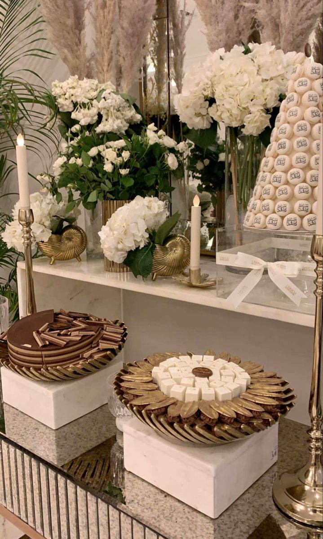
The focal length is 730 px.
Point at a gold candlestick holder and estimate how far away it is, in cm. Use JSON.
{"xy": [27, 242], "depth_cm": 197.2}
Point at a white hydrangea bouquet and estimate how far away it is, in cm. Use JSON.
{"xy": [236, 104], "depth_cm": 168.1}
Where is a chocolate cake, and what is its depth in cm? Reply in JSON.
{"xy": [62, 339], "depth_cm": 173.5}
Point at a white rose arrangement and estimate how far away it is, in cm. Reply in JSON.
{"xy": [117, 165], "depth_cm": 192.3}
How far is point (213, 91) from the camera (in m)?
1.749
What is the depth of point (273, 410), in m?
1.458
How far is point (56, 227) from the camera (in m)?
2.114
